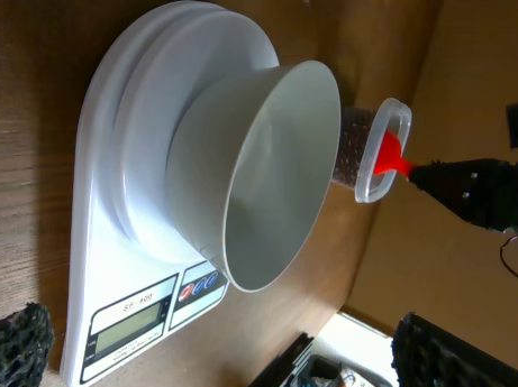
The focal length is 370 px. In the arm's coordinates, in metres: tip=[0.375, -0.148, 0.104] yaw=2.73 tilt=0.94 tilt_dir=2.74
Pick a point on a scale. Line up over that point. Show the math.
Scale: at (146, 286)
Where the gripper would land: (6, 207)
Error right in the image ~ 0.057 m
Error up in the image ~ -0.070 m
Image right, in the arm's axes = (cos(yaw), sin(yaw)) = (cos(2.73), sin(2.73)) = (-0.916, 0.400)
Image up, in the arm's axes = (-sin(yaw), cos(yaw)) = (-0.400, -0.916)
Move = error right * image right + error up * image up = 0.057 * (-0.916, 0.400) + (-0.070) * (-0.400, -0.916) = (-0.024, 0.087) m
Target = tip + move = (0.375, -0.148) + (-0.024, 0.087) = (0.351, -0.061) m
Distance to move = sqrt((-0.024)**2 + 0.087**2) = 0.090 m
Lined up to begin with (within 0.02 m)? 0.090 >= 0.02, so no
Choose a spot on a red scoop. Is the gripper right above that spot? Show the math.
Red scoop: at (391, 162)
Where the gripper would land: (6, 207)
Error right in the image ~ 0.394 m
Error up in the image ~ -0.071 m (as if seen from straight overhead; perspective puts the point's pixel above the landing spot)
Image right, in the arm's axes = (cos(yaw), sin(yaw)) = (cos(2.73), sin(2.73)) = (-0.916, 0.400)
Image up, in the arm's axes = (-sin(yaw), cos(yaw)) = (-0.400, -0.916)
Move = error right * image right + error up * image up = 0.394 * (-0.916, 0.400) + (-0.071) * (-0.400, -0.916) = (-0.333, 0.223) m
Target = tip + move = (0.375, -0.148) + (-0.333, 0.223) = (0.042, 0.075) m
Distance to move = sqrt((-0.333)**2 + 0.223**2) = 0.401 m
Lined up (within 0.02 m)? 0.401 >= 0.02, so no
